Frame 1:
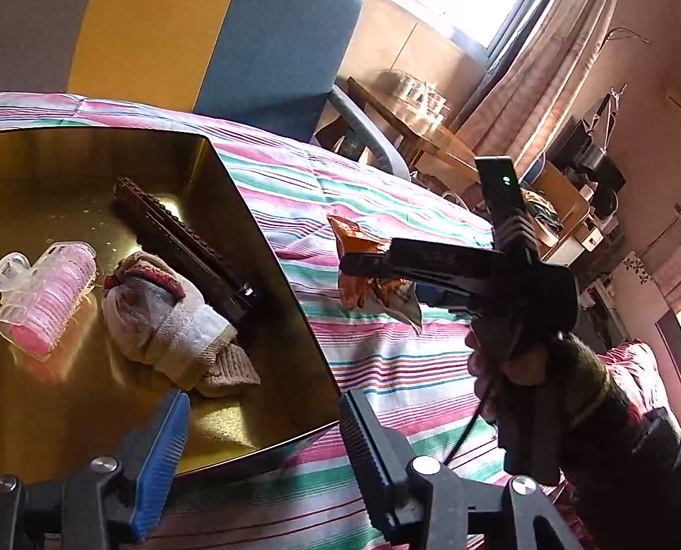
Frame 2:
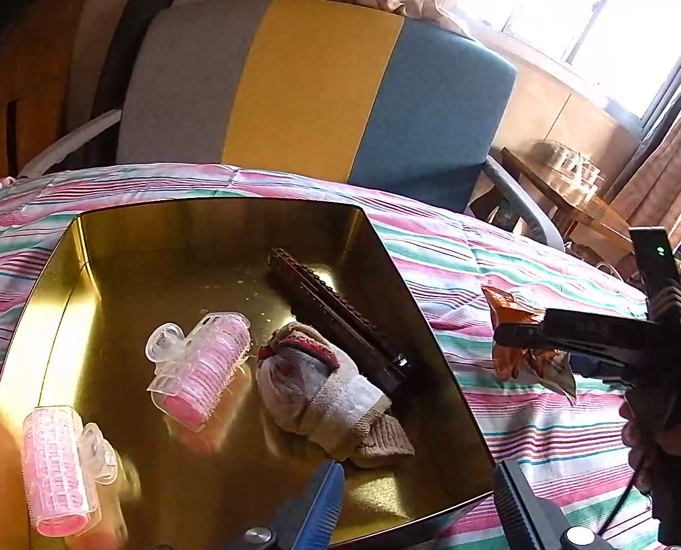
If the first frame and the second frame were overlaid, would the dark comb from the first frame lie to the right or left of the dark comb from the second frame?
Left.
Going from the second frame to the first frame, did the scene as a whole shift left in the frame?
Yes.
